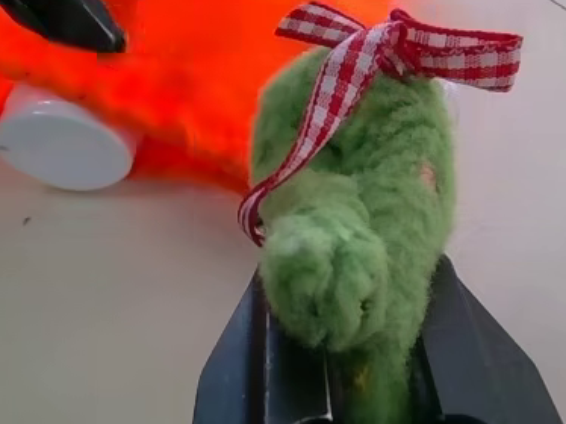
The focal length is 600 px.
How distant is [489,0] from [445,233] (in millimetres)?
224

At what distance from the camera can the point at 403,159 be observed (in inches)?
3.16

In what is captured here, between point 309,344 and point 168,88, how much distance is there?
0.134m

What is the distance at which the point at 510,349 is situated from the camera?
0.217 ft

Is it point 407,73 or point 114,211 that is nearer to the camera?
point 407,73

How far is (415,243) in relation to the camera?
0.234ft

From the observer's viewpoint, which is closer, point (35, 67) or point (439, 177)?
point (439, 177)

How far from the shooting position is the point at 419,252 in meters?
0.071

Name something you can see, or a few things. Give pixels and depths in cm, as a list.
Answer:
- red-and-white checked ribbon (404, 47): 8.9 cm
- white tube (65, 138): 17.7 cm

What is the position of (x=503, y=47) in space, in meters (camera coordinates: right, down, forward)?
(0.031, -0.023, 0.085)

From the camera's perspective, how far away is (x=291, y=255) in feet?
0.204

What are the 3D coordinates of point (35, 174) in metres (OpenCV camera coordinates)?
(-0.076, -0.011, 0.184)

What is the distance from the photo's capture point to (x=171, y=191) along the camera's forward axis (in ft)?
0.618

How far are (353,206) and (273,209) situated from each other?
0.48 inches

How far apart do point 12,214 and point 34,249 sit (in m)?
0.017

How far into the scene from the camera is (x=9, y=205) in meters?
0.186

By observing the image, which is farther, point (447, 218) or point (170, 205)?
point (170, 205)

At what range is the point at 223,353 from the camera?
0.217ft
